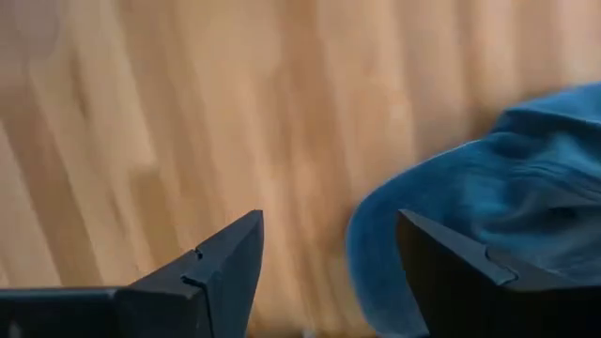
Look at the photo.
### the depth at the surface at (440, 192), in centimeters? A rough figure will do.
22 cm

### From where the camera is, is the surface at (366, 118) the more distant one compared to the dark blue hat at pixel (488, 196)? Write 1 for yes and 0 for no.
1

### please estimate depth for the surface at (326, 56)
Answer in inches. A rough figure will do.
10 in

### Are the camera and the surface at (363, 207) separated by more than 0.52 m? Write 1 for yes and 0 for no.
0

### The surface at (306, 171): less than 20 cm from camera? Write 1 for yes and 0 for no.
0

